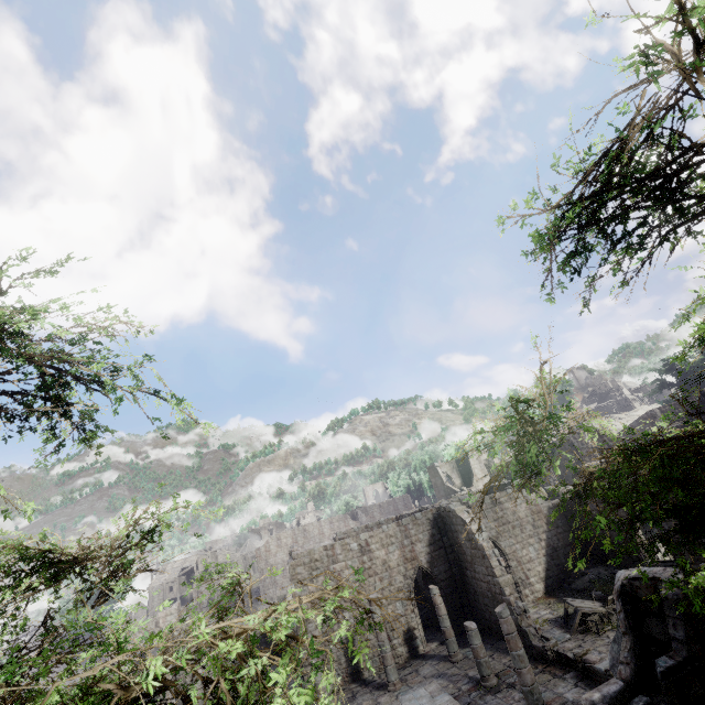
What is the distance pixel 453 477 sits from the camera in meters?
49.3

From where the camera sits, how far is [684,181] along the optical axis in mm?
2150

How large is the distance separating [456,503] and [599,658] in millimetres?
9313

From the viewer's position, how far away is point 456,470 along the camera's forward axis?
5025 cm

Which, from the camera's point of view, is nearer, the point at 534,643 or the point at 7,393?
the point at 7,393

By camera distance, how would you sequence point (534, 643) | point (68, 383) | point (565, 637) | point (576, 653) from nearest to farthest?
point (68, 383), point (576, 653), point (534, 643), point (565, 637)

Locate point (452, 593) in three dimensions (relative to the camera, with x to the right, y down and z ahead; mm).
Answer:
(6248, 15086, 22094)

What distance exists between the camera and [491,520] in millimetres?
24547

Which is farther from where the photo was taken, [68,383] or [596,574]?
[596,574]

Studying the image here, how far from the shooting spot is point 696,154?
2080 mm

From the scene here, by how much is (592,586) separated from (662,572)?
21.5 meters

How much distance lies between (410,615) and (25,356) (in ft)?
82.0

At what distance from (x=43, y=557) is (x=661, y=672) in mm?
8156

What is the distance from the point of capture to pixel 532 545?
79.6 feet

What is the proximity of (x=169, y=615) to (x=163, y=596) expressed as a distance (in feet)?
164

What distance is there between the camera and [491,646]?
734 inches

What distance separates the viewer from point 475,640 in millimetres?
15742

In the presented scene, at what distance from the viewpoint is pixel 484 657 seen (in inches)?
610

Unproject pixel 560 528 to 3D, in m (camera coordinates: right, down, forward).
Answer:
(14.78, 12.51, 25.09)

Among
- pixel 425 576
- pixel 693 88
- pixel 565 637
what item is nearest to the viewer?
pixel 693 88

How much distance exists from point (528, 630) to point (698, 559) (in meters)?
9.75

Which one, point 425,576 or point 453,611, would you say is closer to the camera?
point 453,611

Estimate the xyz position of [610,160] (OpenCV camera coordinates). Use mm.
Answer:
(1567, -1166, 2139)
